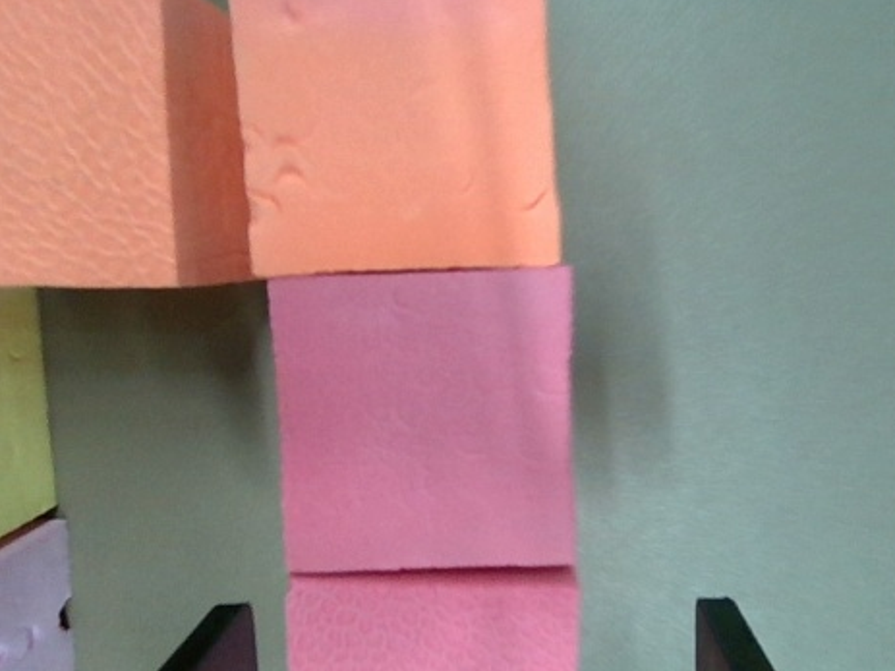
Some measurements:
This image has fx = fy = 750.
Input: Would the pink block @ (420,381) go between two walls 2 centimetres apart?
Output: no
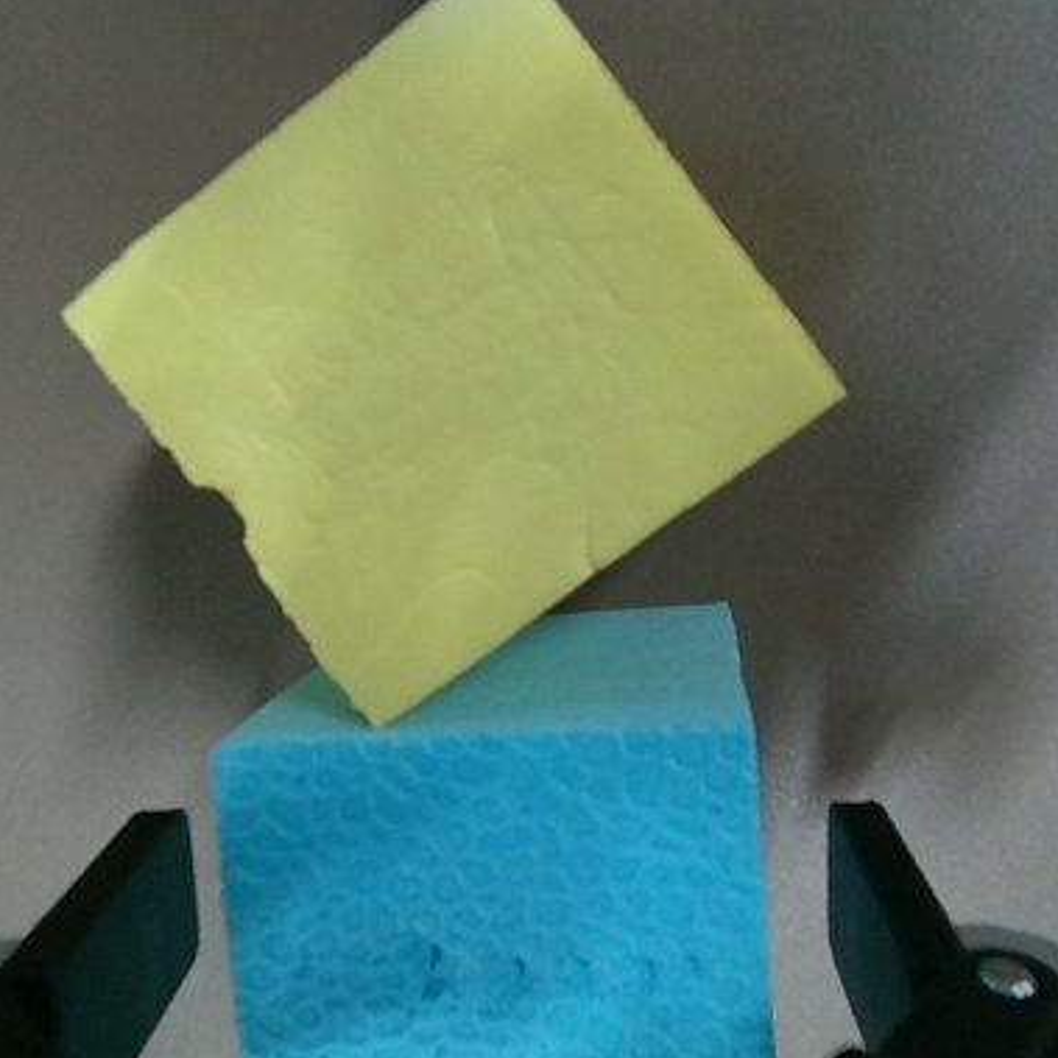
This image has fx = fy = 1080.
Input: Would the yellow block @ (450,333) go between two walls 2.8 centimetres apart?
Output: no
